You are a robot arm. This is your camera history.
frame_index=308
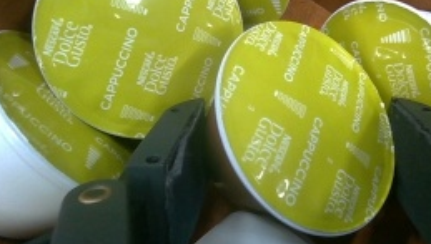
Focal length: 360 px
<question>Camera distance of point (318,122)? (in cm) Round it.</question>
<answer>Around 8 cm.</answer>
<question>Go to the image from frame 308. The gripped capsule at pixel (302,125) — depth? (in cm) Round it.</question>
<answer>Approximately 8 cm.</answer>
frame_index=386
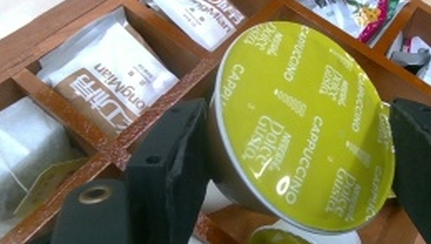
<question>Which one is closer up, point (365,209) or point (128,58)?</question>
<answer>Going with point (365,209).</answer>
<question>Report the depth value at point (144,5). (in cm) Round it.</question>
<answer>Roughly 20 cm from the viewpoint.</answer>
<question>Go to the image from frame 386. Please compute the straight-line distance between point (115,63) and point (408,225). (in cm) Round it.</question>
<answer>I get 16 cm.</answer>
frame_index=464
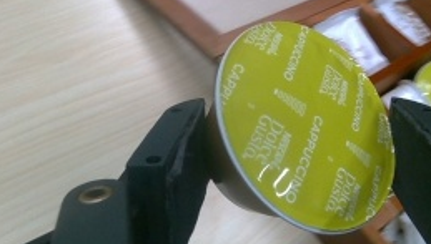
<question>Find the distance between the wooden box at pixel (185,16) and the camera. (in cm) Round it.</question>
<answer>About 26 cm from the camera.</answer>
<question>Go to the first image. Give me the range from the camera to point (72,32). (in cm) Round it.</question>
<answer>9 cm or so.</answer>
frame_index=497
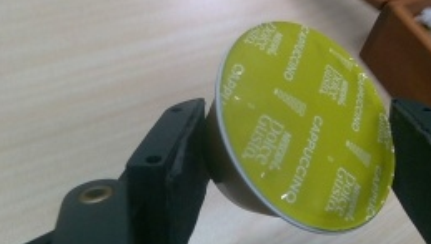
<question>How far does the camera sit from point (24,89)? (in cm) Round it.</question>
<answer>Maybe 22 cm.</answer>
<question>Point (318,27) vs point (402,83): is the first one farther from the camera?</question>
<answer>Yes.</answer>
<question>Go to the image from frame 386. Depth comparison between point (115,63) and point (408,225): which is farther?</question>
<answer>point (115,63)</answer>
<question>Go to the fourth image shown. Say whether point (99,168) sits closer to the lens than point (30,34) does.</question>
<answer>Yes.</answer>
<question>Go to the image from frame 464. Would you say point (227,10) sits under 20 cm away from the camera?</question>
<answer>No.</answer>
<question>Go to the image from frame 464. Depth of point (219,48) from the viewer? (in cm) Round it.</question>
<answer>Around 23 cm.</answer>
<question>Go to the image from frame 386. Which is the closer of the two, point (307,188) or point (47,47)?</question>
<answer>Point (307,188) is nearer.</answer>
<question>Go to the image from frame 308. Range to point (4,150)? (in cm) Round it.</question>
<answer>Point (4,150) sits about 8 cm away.</answer>
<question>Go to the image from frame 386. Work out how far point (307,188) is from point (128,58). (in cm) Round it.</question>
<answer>Straight line: 14 cm.</answer>
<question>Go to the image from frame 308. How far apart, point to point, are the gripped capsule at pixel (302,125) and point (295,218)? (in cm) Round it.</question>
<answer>Best guess: 2 cm.</answer>
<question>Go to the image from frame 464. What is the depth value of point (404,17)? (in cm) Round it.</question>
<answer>Approximately 27 cm.</answer>
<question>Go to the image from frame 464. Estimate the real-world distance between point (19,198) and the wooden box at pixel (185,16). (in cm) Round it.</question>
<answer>About 15 cm.</answer>
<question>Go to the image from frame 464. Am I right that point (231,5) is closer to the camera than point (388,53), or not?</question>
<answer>No.</answer>
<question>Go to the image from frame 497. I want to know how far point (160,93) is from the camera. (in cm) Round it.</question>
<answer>Estimated at 22 cm.</answer>
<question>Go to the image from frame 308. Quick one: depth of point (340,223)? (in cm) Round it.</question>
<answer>Estimated at 7 cm.</answer>
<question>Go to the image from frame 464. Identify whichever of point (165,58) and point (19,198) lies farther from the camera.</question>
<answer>Point (165,58) is further away.</answer>
